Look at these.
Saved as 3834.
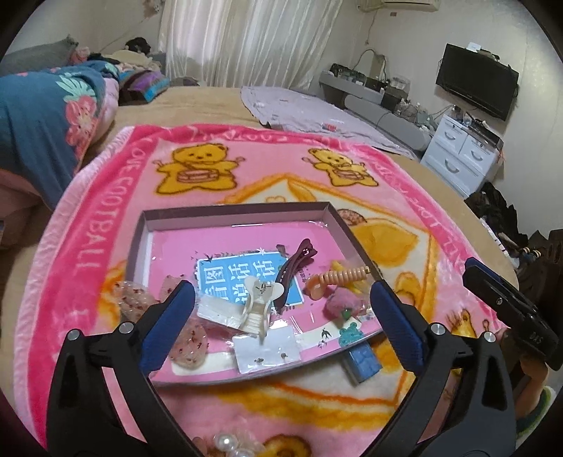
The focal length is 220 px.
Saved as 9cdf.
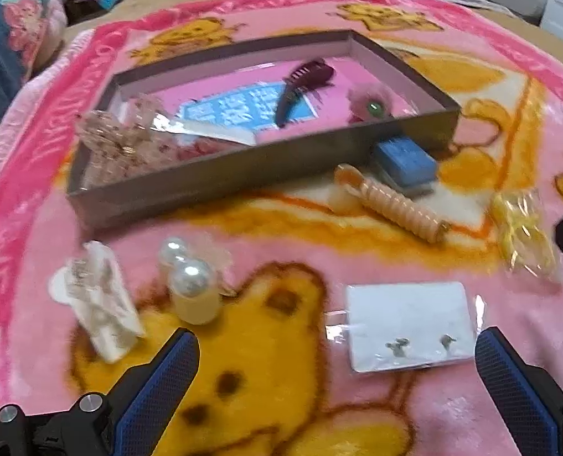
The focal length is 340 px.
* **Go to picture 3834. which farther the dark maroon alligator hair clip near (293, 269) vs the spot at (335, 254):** the spot at (335, 254)
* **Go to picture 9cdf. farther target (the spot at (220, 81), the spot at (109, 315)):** the spot at (220, 81)
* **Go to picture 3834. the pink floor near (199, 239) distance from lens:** 29.6 cm
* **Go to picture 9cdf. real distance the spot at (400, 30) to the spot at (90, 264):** 58.0 cm
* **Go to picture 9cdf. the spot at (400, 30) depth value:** 49.6 cm
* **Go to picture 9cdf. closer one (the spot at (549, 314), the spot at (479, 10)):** the spot at (549, 314)
